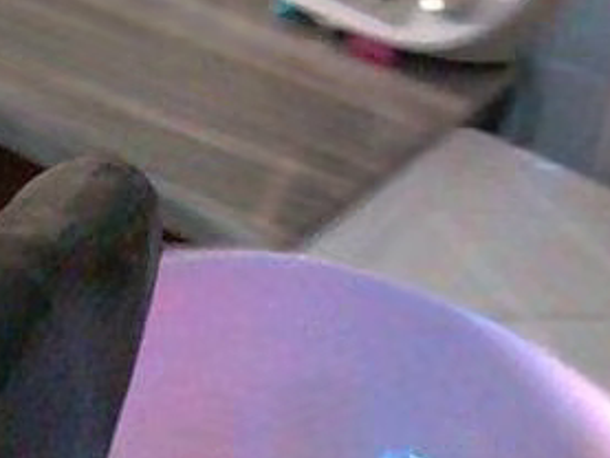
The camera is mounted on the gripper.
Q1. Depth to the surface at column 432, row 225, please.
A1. Approximately 17.2 inches.

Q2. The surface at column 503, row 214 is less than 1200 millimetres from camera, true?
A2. Yes

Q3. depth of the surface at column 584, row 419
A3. The surface at column 584, row 419 sits about 7.6 inches away.

